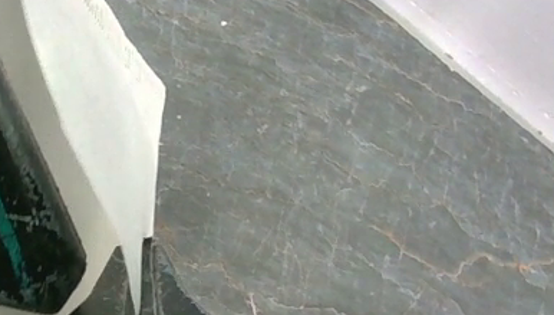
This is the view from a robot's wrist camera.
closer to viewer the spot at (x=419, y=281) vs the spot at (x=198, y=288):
The spot at (x=198, y=288)
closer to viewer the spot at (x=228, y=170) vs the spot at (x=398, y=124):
The spot at (x=228, y=170)
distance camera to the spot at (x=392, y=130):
543 mm
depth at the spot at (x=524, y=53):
586 mm
